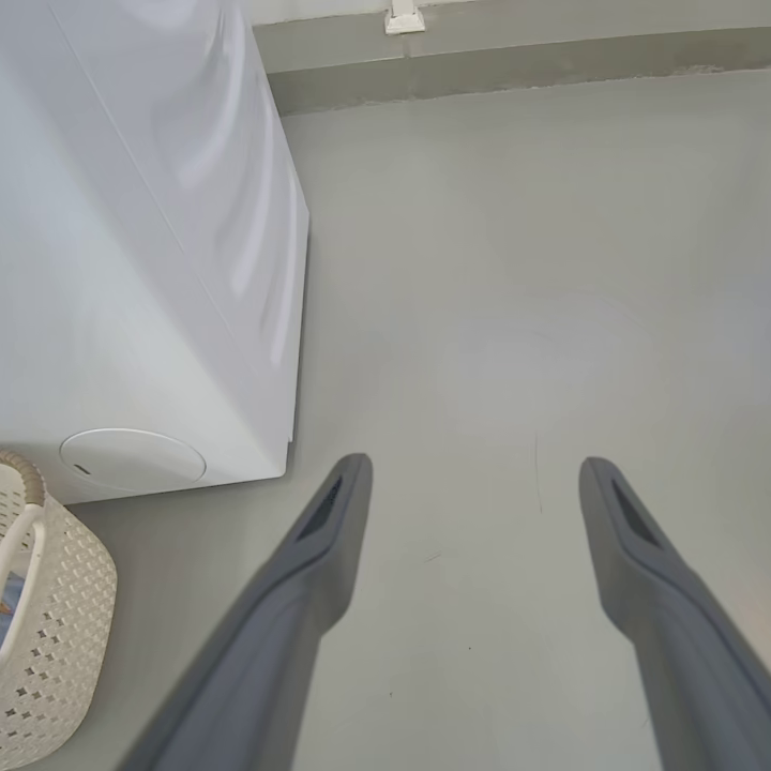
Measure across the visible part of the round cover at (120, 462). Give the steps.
Real size ≈ 10.7 cm
Endpoints: (63, 462), (205, 462)
Size in pixels = 205 − 63 = 142 px
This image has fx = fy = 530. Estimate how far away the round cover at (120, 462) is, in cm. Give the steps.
Depth = focal length × real size / size in pixels = 530 × 10.7 / 142 = 39.9 cm
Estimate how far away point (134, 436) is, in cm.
39.0
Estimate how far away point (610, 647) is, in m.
0.365
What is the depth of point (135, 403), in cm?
36.0
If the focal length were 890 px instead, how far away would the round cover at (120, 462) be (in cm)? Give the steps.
Depth = focal length × real size / size in pixels = 890 × 10.7 / 142 = 67.1 cm
